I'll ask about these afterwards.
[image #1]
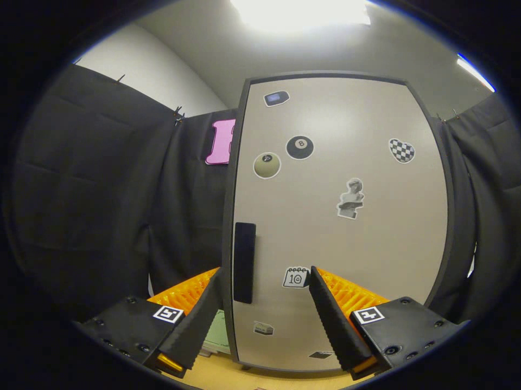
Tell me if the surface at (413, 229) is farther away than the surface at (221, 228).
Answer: no
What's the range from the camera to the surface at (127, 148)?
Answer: 90.3 cm
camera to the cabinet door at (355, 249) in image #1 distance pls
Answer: 20.4 cm
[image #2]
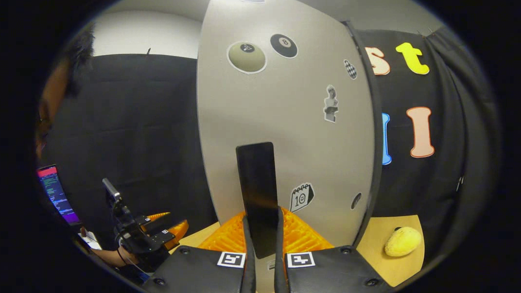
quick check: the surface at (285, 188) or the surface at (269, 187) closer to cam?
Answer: the surface at (269, 187)
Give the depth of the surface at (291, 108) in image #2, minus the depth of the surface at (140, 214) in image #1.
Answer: -73.7 cm
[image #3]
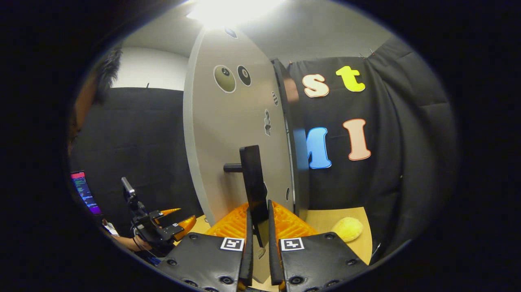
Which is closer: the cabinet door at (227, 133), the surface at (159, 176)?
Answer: the cabinet door at (227, 133)
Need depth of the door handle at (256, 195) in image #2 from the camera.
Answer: 12.0 cm
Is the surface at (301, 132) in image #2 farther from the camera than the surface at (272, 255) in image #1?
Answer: no
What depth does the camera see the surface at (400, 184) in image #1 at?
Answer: 19.1 cm
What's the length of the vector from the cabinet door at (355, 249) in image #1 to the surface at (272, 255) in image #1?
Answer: 12.3 cm
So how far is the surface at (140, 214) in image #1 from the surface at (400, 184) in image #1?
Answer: 121.0 cm
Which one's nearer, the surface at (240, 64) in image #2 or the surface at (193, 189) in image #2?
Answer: the surface at (240, 64) in image #2
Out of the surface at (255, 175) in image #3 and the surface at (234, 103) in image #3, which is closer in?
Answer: the surface at (255, 175) in image #3
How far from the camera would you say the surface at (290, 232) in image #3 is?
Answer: 7.7 cm
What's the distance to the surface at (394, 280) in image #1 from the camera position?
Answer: 16.9 cm
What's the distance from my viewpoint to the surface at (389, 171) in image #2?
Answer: 60.6 cm
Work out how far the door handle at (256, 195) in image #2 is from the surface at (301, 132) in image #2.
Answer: 9.6 cm
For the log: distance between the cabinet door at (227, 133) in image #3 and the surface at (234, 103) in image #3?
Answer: 5.4 cm
